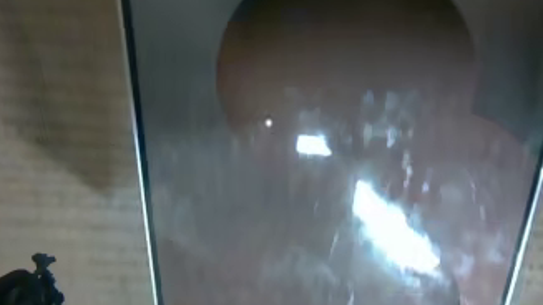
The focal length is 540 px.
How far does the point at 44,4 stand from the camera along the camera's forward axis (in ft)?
0.324

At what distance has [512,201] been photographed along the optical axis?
107 millimetres

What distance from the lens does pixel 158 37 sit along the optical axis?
94mm

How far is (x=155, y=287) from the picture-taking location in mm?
123

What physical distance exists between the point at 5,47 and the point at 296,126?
0.186 feet

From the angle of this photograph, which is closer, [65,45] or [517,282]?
[65,45]

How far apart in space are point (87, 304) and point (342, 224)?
0.067 m

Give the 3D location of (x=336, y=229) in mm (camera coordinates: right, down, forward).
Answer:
(13, 15, 110)

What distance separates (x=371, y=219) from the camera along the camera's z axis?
10.8 cm

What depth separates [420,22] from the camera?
89 millimetres

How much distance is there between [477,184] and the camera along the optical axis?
0.343 ft

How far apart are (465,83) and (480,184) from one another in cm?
2.3

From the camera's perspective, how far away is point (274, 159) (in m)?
0.103

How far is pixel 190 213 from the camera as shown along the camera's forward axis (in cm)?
11.1

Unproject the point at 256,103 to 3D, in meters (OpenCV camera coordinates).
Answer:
(-0.002, -0.009, 0.098)

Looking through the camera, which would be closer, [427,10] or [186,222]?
[427,10]

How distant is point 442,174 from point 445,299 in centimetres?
3.2

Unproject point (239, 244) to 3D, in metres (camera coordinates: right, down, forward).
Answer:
(-0.006, 0.019, 0.114)

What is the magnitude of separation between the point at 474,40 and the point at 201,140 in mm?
52

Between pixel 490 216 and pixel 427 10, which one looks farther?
pixel 490 216

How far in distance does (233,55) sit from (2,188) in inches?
2.43
